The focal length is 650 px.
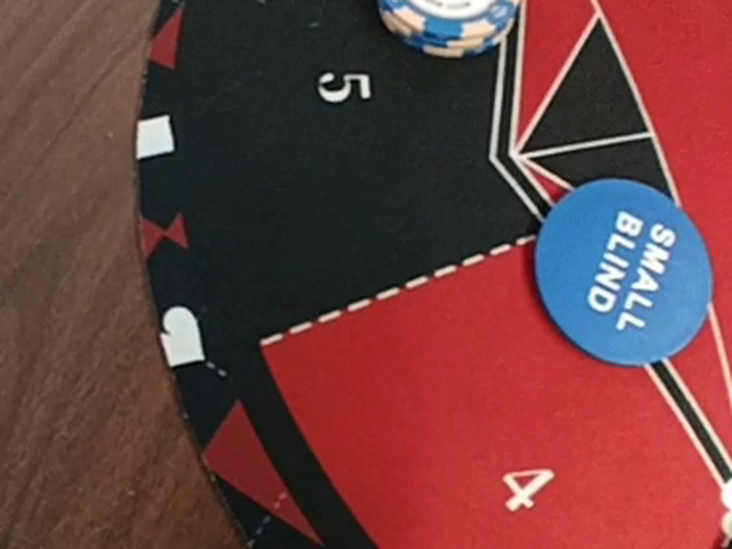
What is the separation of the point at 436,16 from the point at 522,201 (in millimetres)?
56

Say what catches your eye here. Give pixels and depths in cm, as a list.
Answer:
- blue button disc (623, 272): 15.5 cm

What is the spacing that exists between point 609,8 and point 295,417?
5.98 inches

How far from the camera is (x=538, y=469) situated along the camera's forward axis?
147 millimetres

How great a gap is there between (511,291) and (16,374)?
5.26 inches

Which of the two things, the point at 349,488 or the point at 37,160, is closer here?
the point at 349,488

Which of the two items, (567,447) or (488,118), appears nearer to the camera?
(567,447)

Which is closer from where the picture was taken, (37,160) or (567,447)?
(567,447)

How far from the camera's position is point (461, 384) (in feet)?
0.50

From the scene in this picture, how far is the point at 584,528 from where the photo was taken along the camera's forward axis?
0.469 ft

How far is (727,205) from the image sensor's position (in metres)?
0.16

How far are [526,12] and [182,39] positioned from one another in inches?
4.03

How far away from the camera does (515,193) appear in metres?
0.17

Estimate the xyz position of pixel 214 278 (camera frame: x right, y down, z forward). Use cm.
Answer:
(-3.8, 0.1, 16.1)

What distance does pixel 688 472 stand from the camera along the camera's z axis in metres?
0.14

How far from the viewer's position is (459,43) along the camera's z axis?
171mm

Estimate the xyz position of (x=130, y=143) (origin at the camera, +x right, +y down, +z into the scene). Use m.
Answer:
(-0.067, -0.039, 0.175)

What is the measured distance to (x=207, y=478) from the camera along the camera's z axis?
0.15 meters
